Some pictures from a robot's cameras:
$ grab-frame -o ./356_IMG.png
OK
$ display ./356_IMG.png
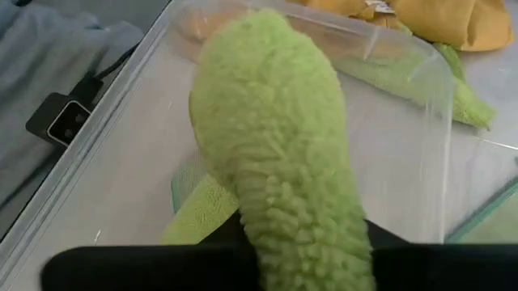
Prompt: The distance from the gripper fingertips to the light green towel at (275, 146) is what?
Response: 4.0 cm

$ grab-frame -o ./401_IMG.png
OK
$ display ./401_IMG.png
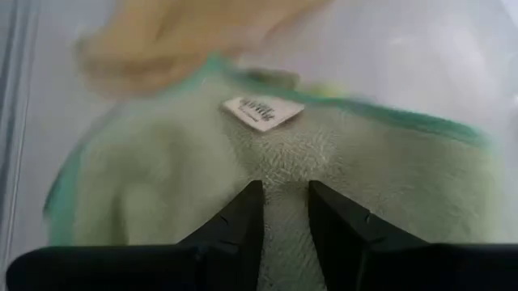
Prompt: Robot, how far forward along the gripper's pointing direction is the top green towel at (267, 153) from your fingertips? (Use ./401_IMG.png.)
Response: 1.4 cm

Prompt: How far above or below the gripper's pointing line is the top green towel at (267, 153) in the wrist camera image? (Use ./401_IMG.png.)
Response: 1.1 cm up

